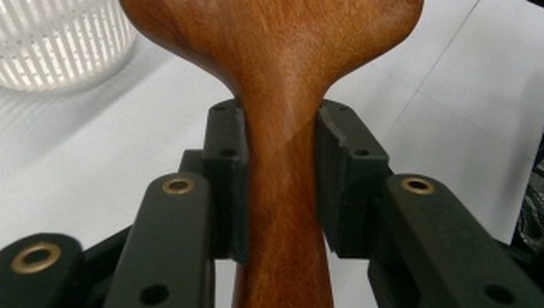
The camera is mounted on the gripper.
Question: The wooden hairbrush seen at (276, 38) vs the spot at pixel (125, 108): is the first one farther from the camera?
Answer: Nope.

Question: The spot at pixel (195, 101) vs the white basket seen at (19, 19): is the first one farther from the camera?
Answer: Yep.

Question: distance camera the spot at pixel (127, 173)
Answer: Depth: 0.231 metres.

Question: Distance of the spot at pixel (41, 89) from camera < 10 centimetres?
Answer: Nope.

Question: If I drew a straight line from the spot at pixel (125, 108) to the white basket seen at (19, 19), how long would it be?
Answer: Straight line: 0.081 metres.

